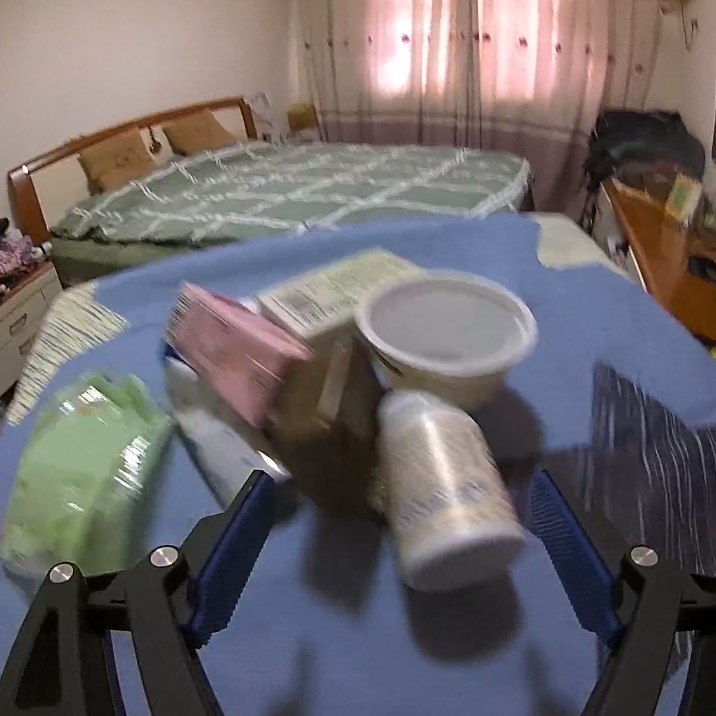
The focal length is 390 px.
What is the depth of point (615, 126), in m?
1.91
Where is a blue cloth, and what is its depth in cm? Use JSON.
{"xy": [346, 677], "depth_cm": 11.7}
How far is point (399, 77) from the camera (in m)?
2.45
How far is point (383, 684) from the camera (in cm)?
11.5
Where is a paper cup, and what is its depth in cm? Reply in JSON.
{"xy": [445, 335], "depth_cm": 24.0}
